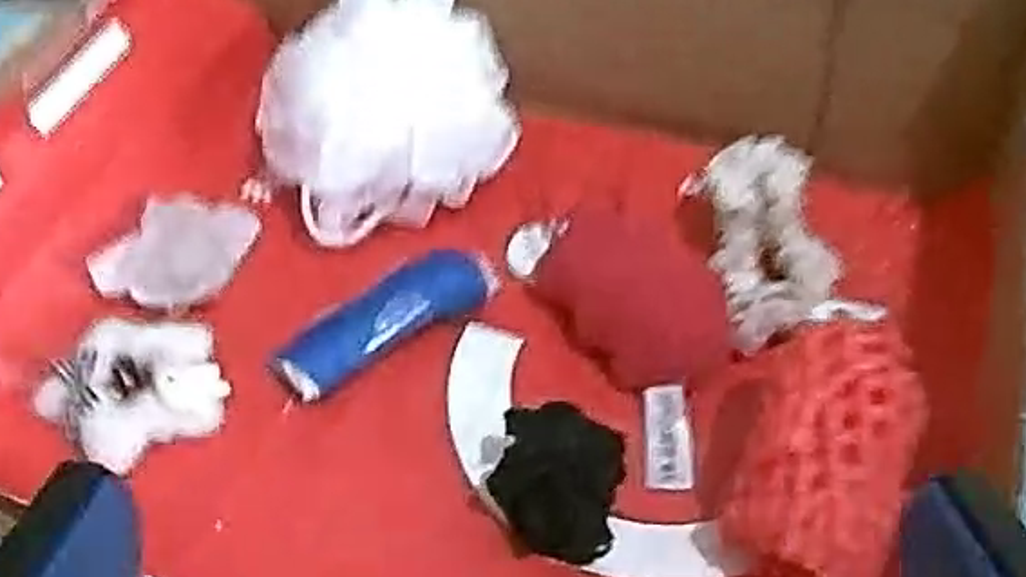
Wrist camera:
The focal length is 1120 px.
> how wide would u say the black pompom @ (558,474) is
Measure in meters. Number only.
0.034
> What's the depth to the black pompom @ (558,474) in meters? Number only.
0.298
